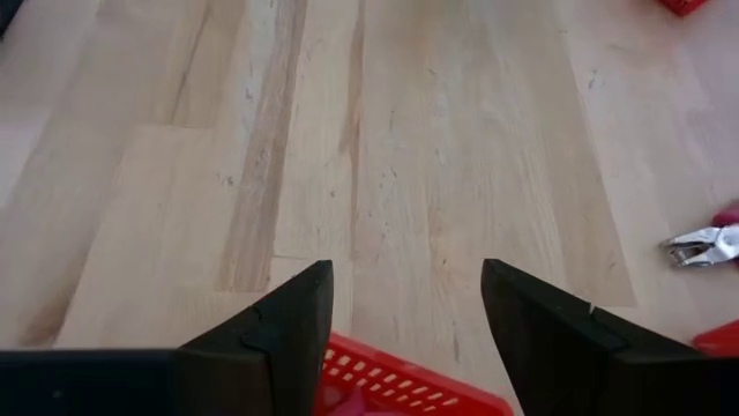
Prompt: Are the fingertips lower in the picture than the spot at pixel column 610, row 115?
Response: yes

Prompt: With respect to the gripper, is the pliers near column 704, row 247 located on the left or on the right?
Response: right

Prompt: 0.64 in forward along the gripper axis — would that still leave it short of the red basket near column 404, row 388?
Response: yes

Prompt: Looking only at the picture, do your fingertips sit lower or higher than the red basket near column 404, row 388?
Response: higher

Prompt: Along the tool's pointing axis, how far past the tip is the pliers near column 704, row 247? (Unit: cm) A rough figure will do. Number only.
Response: 13

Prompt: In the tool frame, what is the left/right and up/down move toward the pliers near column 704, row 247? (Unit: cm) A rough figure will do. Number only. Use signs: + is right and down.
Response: 22, 6

